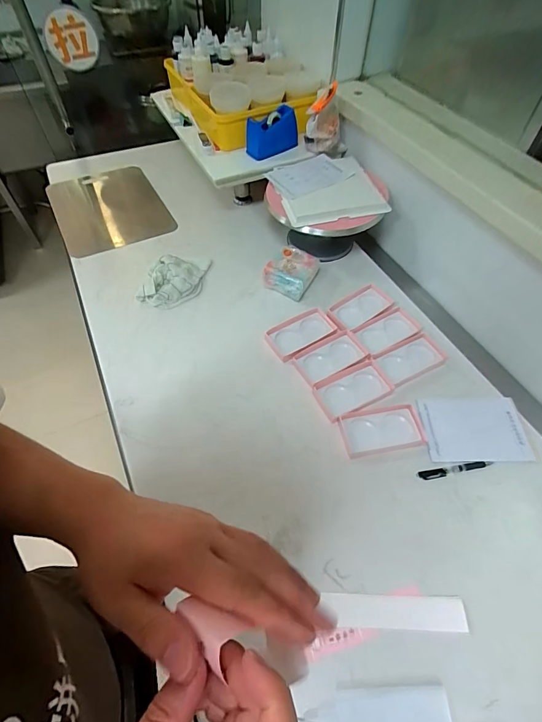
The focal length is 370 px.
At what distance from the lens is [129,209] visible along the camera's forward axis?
1305 millimetres

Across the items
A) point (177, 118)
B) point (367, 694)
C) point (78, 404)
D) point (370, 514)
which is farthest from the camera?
point (78, 404)

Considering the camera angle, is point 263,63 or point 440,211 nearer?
point 440,211

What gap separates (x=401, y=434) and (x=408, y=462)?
0.173ft

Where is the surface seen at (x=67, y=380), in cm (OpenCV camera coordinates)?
(-114.0, 10.8, 207.2)

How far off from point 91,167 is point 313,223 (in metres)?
0.871

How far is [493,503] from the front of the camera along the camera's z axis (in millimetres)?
629

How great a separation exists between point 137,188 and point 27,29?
1.708 feet

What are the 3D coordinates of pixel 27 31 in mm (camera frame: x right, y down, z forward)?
(-734, -995, 1116)

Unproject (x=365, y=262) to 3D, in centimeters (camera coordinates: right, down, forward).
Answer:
(25.6, -26.8, 100.5)

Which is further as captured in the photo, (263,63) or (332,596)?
(263,63)

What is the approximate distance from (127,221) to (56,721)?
4.534 feet

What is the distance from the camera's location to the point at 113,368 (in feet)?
2.573

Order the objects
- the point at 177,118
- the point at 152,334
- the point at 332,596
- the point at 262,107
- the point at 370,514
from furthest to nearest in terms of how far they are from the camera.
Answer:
the point at 177,118 > the point at 262,107 > the point at 152,334 > the point at 370,514 > the point at 332,596

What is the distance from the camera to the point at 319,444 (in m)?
0.685

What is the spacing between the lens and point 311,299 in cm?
90.2

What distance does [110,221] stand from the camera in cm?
141.1

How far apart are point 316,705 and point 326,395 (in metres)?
0.459

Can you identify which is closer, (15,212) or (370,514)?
(370,514)

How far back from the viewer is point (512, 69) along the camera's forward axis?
117.5 centimetres

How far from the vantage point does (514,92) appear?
117.1 cm

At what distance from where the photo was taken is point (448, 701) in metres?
0.475

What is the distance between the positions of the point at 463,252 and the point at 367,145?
0.383 metres
